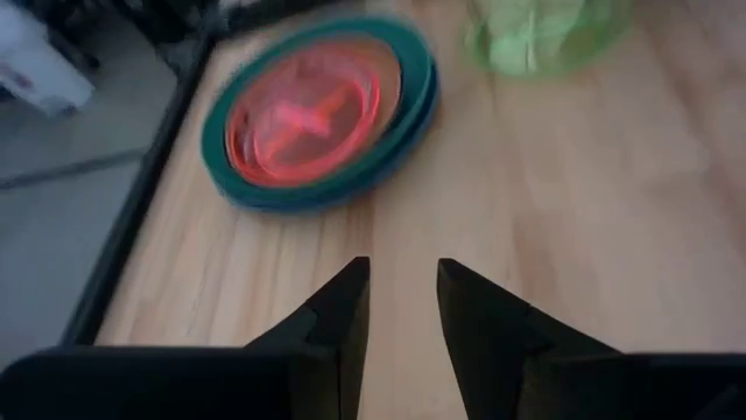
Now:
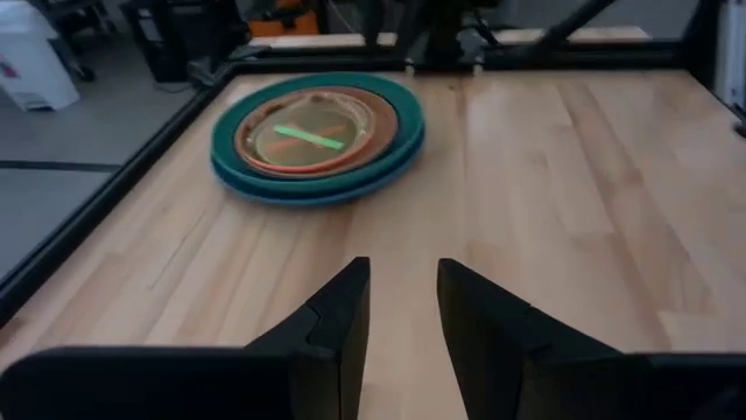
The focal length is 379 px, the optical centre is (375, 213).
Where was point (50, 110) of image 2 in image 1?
[73, 109]
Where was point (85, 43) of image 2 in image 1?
[77, 29]
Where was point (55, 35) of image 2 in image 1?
[45, 28]
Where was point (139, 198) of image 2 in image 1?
[154, 230]
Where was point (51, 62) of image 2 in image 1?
[55, 61]
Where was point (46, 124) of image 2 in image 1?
[75, 125]
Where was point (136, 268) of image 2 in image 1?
[170, 315]
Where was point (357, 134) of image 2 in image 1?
[358, 103]
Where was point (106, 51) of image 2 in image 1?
[100, 32]
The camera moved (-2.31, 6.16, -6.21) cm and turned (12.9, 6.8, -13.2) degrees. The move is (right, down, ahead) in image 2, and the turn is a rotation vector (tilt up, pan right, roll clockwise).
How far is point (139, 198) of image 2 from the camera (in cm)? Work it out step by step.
In image 1: (154, 230)
Lens distortion: small
Without the rotation = (154, 230) rotated by (-12.9, -6.8, 13.2) degrees = (75, 259)
Disparity in x = 75 - 139 = -64 px
Pixels from centre = 75 - 375 = -300 px
Depth = (focal length × move right - pixels from centre × move ahead) / disparity = (379 × (-2.31) - (-300) × (-6.21)) / (-64) = (-875.49 - 1863) / (-64) = -2738.49 / (-64) = 42.8 cm
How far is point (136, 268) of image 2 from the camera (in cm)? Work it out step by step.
In image 1: (170, 315)
Lens distortion: small
Without the rotation = (170, 315) rotated by (-12.9, -6.8, 13.2) degrees = (55, 361)
Disparity in y = 361 - 268 = 93 px
Pixels from centre = 361 - 213 = 148 px
Depth = (focal length × move down - pixels from centre × move ahead) / disparity = (379 × 6.16 - 148 × (-6.21)) / 93 = (2334.64 - (-919.08)) / 93 = 3253.72 / 93 = 35.0 cm
